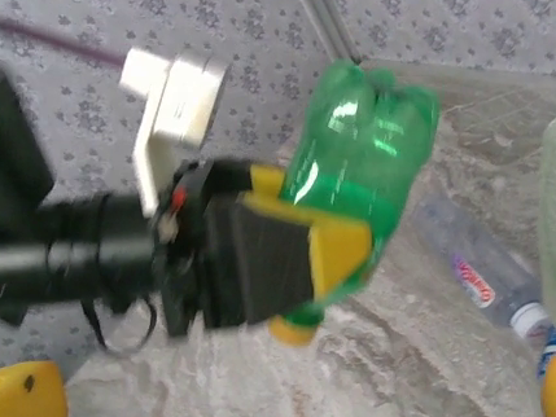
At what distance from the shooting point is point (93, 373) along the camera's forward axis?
0.70 metres

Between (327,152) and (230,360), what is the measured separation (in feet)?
1.40

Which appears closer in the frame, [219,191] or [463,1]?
[219,191]

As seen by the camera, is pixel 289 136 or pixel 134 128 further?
pixel 289 136

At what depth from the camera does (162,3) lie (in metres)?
0.70

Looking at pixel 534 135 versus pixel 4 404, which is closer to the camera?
pixel 4 404

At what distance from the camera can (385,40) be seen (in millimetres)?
833

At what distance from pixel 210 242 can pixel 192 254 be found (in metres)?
0.01

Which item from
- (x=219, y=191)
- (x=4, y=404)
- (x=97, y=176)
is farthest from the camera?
(x=97, y=176)

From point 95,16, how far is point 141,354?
0.45m

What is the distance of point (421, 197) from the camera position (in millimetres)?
612

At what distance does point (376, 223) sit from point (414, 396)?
11.27 inches

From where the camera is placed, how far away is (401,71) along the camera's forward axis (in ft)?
2.66

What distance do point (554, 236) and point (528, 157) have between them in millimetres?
432

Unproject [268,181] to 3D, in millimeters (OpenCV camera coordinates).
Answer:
(-5, -15, 285)

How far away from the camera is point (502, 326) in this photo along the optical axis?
0.46 meters

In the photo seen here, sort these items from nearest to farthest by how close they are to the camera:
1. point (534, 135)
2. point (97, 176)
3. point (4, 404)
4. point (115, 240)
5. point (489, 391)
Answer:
point (4, 404), point (115, 240), point (489, 391), point (534, 135), point (97, 176)

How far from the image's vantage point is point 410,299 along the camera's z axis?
531 millimetres

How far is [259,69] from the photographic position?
32.77 inches

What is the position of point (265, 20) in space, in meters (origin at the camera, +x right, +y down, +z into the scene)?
(-0.021, -0.306, 0.810)

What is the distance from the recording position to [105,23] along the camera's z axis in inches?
26.17

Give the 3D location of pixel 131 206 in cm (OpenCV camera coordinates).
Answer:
(-7.3, -0.1, 25.5)

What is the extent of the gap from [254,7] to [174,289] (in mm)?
670
